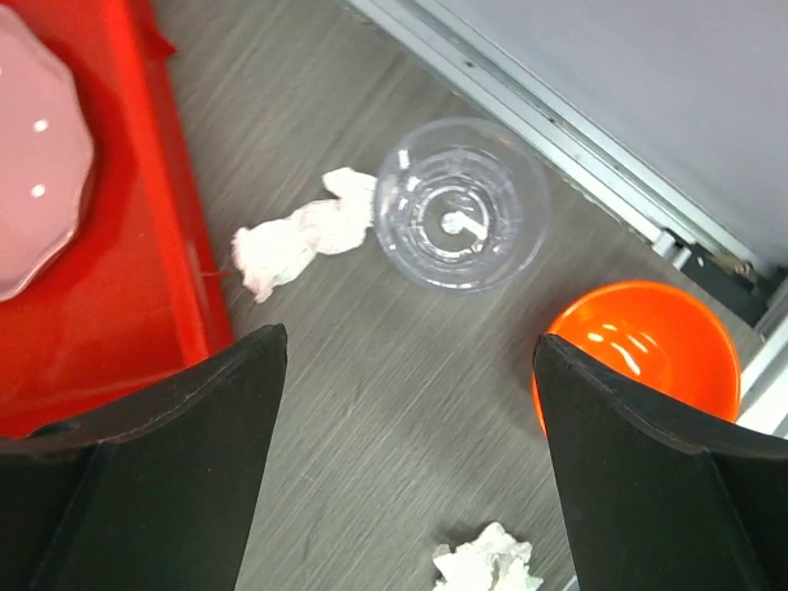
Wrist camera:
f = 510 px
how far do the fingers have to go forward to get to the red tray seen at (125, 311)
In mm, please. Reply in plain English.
The gripper's remaining advance to be level with the red tray is 112 mm.
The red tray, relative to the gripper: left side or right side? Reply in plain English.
With respect to the fingers, the red tray is located on the left.
